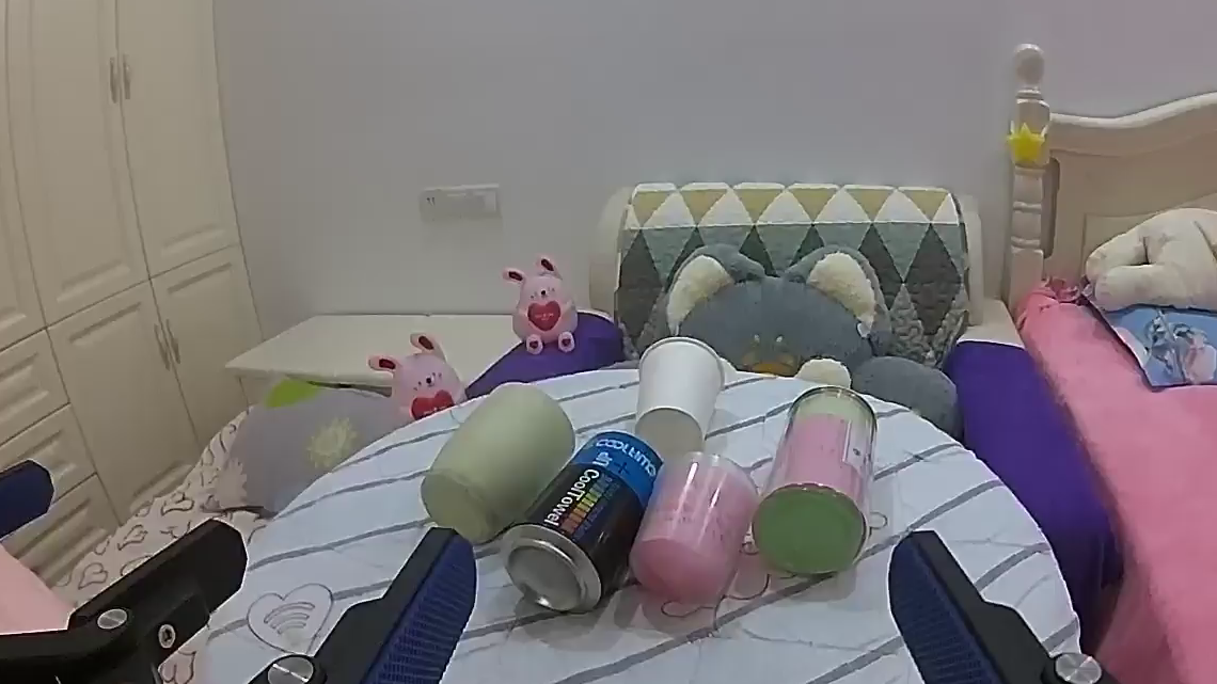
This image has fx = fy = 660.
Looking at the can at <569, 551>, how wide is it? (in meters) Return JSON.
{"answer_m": 0.059}

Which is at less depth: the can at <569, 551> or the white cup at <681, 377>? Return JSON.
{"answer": "can"}

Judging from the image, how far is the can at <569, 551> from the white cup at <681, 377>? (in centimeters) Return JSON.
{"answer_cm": 20.6}

